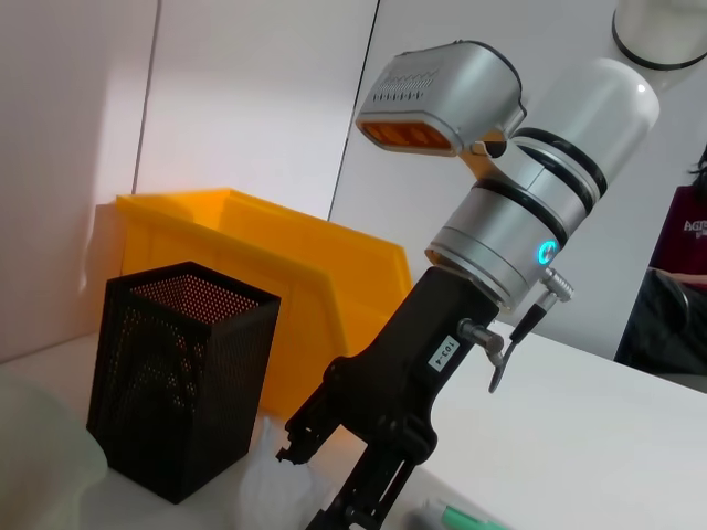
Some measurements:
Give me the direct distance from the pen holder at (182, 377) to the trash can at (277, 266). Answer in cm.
Roughly 11.9 centimetres in a straight line.
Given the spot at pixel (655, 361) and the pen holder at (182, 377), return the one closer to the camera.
The pen holder at (182, 377), it seems.
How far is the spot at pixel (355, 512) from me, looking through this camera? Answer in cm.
It's roughly 30.4 centimetres from the lens.
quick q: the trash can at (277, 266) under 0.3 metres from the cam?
No.
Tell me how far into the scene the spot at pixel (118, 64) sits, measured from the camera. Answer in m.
0.484 metres from the camera.
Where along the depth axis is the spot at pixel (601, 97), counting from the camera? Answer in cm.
The spot at pixel (601, 97) sits about 32.2 centimetres away.
